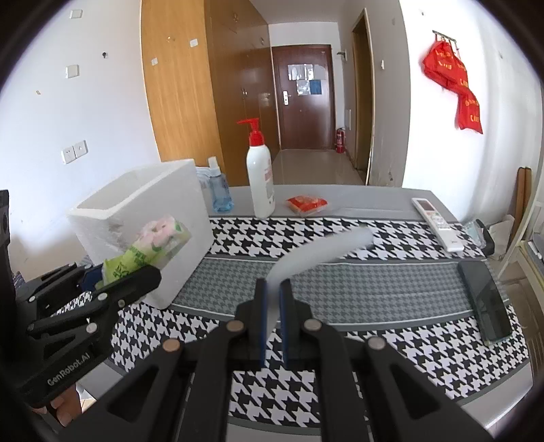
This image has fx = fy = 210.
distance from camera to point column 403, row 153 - 44 inches
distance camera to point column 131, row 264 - 5 inches
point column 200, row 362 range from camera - 2 inches
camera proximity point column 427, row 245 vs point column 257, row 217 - point column 427, row 245
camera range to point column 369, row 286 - 10 inches
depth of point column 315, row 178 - 97 inches
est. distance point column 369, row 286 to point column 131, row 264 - 11 inches
